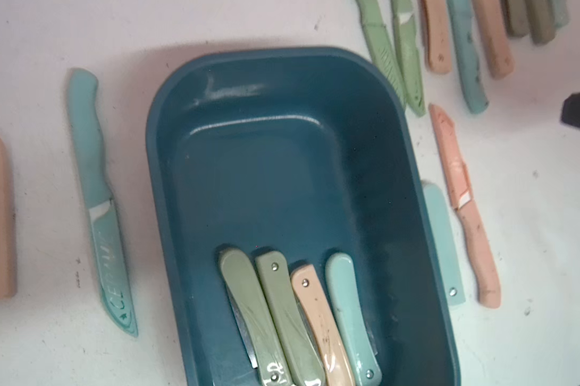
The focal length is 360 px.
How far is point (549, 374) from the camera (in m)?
0.31
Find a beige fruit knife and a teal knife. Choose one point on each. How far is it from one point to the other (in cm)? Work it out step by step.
Beige fruit knife: at (458, 180), depth ≈ 30.4 cm
Teal knife: at (86, 134), depth ≈ 23.5 cm
Gap across the image ≈ 28.8 cm
Depth gap = 30.4 - 23.5 = 6.9 cm
Total distance = √(gap across the image² + depth gap²) = √(28.8² + 6.9²) = 29.6 cm
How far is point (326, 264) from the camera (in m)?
0.27
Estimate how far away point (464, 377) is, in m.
0.29
